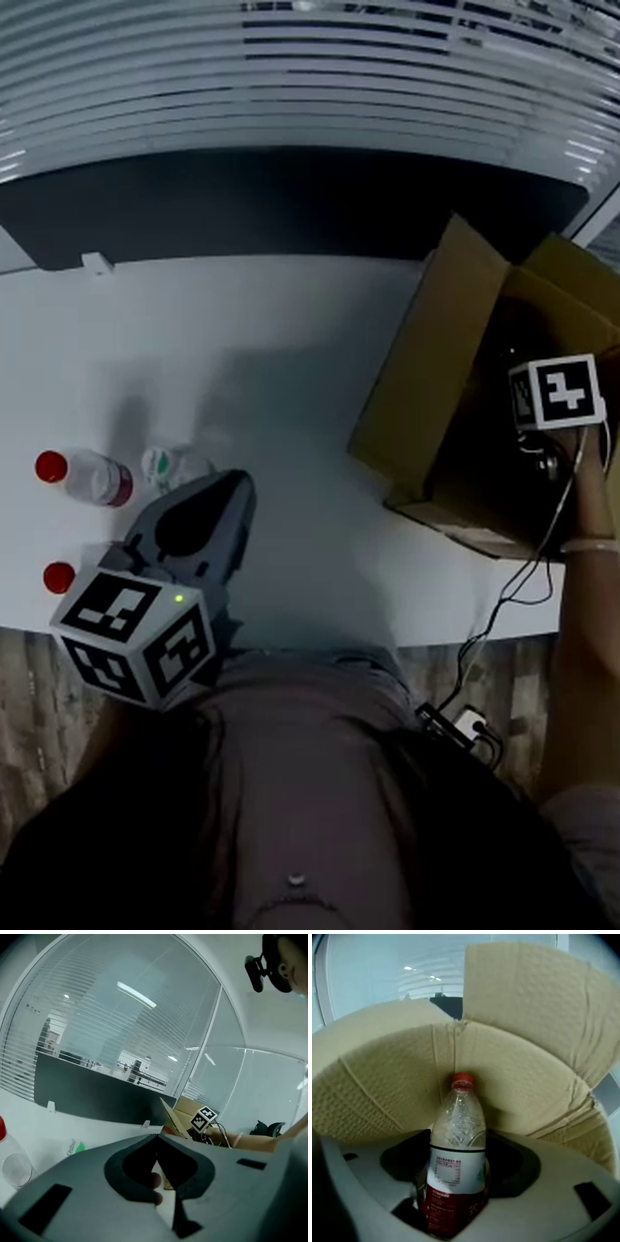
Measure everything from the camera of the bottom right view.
1. Which is nearer in depth, the surface at column 521, row 1025 or the surface at column 532, row 1095?
the surface at column 521, row 1025
2. How far back from the lens is the surface at column 438, row 1159 in centimeters?
7.2 cm
3. quick q: the surface at column 491, row 1011 under 20 cm from the cam? Reply YES or NO.
YES
4. What is the distance between the surface at column 438, row 1159 and the surface at column 460, row 1115, measured point to point in centimeters?
4.8 cm
5. At what distance from the camera does the surface at column 446, row 1029 appear in centimeters?
9.9 cm
6. Can you tell how far the surface at column 460, row 1115 is from the camera in centimeters?
9.1 cm
